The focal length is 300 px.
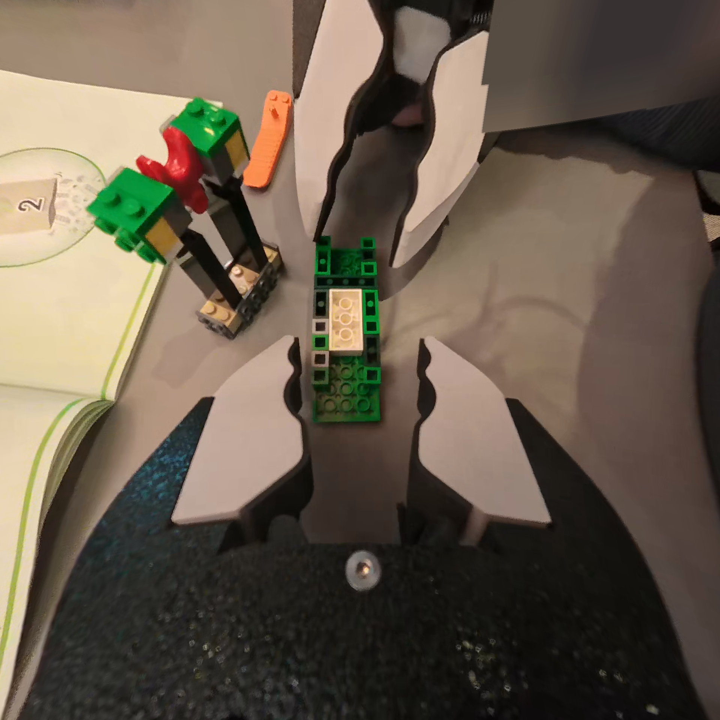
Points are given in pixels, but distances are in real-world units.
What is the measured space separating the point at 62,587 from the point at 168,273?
148 mm

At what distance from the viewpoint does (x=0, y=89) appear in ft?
0.643

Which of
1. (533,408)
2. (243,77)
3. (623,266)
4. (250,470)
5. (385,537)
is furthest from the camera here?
(243,77)

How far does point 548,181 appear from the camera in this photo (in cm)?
20.3

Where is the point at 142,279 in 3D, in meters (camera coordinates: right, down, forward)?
(-0.117, -0.043, 0.163)

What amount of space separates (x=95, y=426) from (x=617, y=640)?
0.190 m

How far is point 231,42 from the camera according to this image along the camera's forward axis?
0.740ft

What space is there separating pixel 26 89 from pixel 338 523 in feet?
1.087

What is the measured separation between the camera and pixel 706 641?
5.10 inches

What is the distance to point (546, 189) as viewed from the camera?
0.659 feet

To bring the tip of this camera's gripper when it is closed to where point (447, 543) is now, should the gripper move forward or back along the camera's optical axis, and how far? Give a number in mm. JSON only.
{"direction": "back", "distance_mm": 87}

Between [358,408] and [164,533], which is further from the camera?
[358,408]

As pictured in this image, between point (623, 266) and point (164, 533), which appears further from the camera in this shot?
point (623, 266)

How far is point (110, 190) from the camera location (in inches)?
3.29

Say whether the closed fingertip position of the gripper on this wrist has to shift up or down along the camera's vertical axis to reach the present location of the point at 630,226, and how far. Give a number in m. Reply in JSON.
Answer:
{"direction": "up", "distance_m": 0.078}

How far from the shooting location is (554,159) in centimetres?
20.9

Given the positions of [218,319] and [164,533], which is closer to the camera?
[164,533]

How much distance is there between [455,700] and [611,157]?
0.304m

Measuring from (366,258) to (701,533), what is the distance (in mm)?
211

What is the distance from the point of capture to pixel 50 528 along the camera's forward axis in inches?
5.07

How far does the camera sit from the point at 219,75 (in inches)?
8.44

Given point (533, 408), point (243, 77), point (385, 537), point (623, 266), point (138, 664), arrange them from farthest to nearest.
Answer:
1. point (243, 77)
2. point (623, 266)
3. point (533, 408)
4. point (385, 537)
5. point (138, 664)

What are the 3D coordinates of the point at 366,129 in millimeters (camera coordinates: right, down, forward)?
(3, -127, 167)

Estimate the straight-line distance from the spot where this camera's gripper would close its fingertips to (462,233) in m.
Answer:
0.103

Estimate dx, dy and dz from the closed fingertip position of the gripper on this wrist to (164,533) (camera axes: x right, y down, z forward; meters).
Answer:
(-0.038, 0.042, -0.086)

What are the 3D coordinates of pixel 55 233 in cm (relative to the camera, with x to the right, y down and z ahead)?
(-17.0, -7.1, 16.8)

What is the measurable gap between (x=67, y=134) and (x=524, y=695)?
1.027ft
